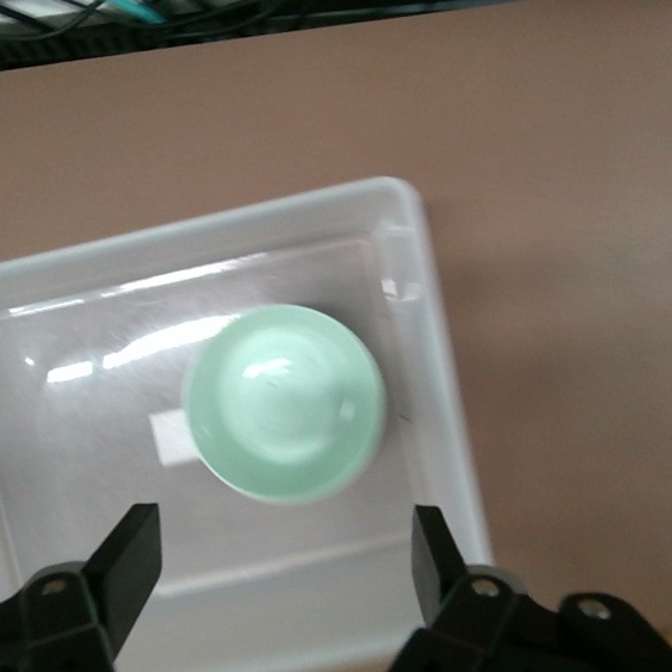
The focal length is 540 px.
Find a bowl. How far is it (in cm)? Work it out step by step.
Position in the image: (283, 403)
Opposite edges: (214, 472), (359, 338)
Size in the image = √((359 - 214)² + (472 - 338)²) = 197 px
True size ≈ 12.3 cm
Distance from the camera = focal length × true size / size in the image = 540 × 12.3 / 197 = 33.7 cm
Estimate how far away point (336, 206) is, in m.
0.286
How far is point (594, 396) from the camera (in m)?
0.370
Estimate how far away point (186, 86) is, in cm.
36.0
